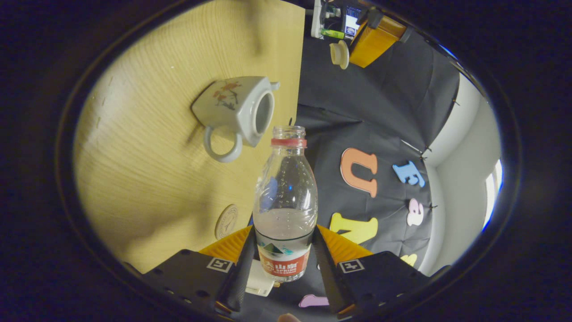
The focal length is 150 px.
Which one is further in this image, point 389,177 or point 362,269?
point 389,177

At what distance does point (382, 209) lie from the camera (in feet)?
2.087

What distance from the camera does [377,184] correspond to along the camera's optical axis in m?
0.678

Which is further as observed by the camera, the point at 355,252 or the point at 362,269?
the point at 355,252

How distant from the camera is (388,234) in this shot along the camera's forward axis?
58.1 cm

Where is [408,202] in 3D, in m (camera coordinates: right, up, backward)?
(0.742, -0.185, -0.629)

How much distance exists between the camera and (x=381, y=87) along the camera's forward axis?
650 mm

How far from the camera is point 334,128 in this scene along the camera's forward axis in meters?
0.754

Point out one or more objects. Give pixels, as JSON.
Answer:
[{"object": "clear water bottle", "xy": [286, 197]}, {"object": "teapot lid", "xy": [339, 54]}]

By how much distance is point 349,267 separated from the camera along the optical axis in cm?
6.5

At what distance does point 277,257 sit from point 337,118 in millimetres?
854

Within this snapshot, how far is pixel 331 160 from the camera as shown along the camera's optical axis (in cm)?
72.2

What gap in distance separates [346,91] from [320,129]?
37.5cm

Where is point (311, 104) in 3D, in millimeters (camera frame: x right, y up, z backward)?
(168, 506, -820)

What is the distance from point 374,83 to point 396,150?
52.8 cm

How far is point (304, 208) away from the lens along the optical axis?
116 millimetres

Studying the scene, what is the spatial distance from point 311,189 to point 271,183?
34 millimetres
